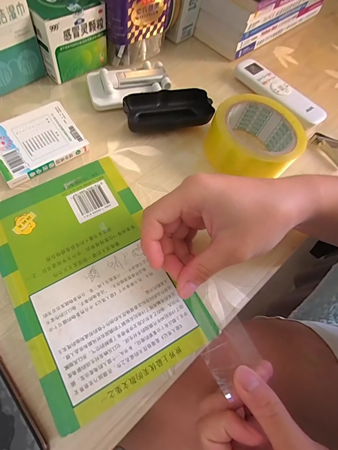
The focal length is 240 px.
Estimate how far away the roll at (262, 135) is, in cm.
29.2
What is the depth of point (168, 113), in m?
0.30
